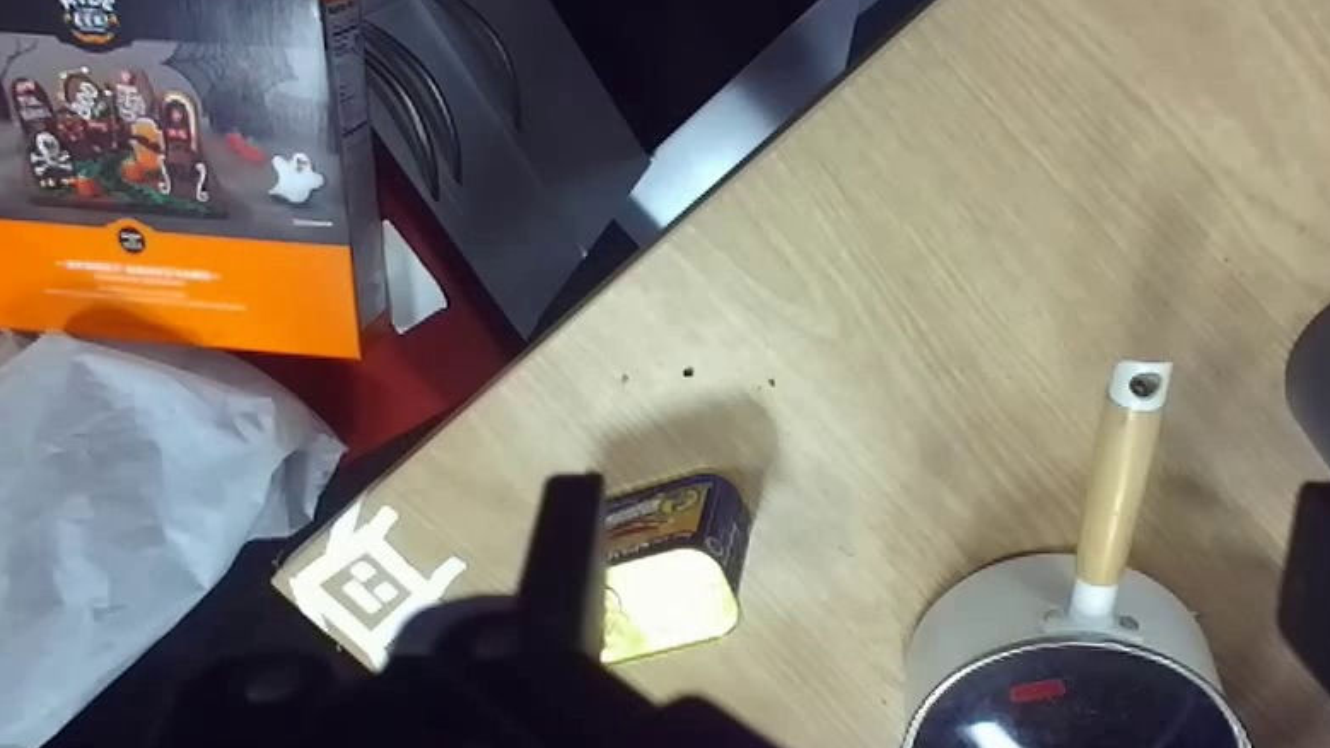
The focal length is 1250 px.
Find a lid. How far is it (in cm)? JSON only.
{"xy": [1074, 718], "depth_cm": 59.8}
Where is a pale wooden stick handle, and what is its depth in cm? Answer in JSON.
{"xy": [1127, 431], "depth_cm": 53.4}
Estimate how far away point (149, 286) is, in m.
0.86
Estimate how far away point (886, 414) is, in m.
0.66
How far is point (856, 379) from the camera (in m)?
0.65
